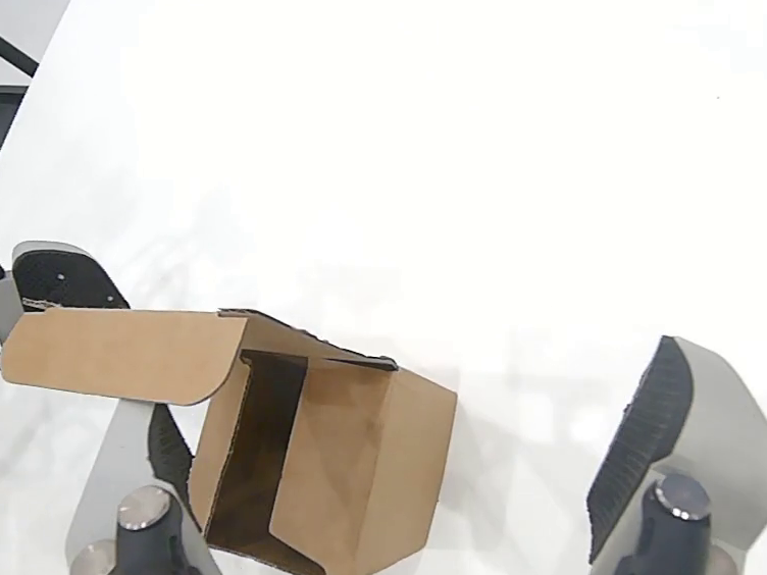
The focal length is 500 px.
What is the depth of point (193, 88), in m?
0.362
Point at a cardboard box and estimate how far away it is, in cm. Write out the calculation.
Pixel: (320, 453)
Endpoints: (4, 347), (436, 500)
Span in pixels = √((436 − 4)² + (500 − 347)²) = 458 px
True span ≈ 17.4 cm
Distance = focal length × true span ÷ span in pixels = 500 × 17.4 ÷ 458 = 19.0 cm
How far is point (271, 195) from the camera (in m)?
0.320
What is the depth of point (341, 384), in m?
0.186
